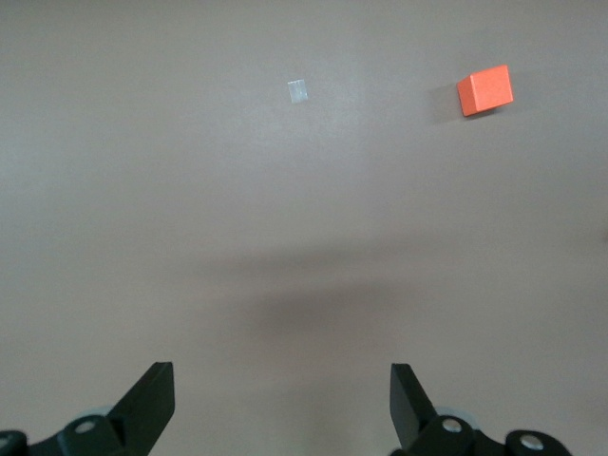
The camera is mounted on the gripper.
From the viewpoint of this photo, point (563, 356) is 59 cm away.
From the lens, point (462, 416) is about 61 cm away.
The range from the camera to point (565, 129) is 53 cm.
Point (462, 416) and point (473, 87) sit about 52 cm from each other.
